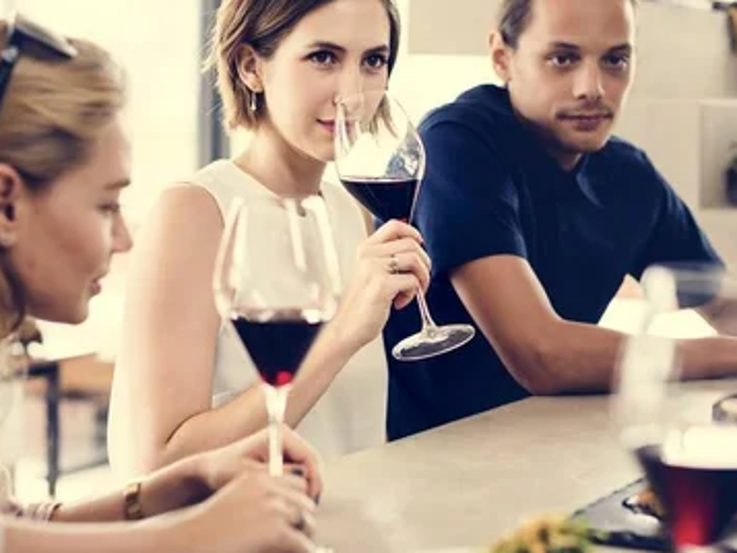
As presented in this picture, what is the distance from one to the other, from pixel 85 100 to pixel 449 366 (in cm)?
133

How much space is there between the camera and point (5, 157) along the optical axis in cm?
153

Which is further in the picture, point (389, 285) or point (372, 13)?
point (372, 13)

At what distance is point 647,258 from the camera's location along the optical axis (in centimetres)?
324

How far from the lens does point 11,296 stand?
155 cm

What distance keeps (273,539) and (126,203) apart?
5.04 meters

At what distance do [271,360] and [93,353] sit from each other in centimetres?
407

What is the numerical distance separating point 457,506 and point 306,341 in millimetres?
359

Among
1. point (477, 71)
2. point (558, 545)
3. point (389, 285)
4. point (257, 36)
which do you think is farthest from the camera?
point (477, 71)

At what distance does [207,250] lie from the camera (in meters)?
2.26

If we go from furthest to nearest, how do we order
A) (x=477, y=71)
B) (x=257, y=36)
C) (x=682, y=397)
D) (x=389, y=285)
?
(x=477, y=71), (x=257, y=36), (x=389, y=285), (x=682, y=397)

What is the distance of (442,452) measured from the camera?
2.03 meters

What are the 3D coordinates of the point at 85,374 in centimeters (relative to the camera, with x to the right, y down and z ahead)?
(-95, 33, 591)

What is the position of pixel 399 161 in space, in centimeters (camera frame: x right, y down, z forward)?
(4, -15, 228)

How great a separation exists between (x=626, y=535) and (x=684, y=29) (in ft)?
13.0

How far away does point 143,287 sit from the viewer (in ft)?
7.23

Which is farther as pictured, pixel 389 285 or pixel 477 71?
pixel 477 71

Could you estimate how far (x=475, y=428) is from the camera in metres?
2.21

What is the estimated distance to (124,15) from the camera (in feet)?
20.3

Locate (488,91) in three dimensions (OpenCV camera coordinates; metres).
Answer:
(0.21, -0.33, 3.11)

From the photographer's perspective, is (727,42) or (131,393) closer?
(131,393)

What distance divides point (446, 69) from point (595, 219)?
196 centimetres

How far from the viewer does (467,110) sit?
3.00 m
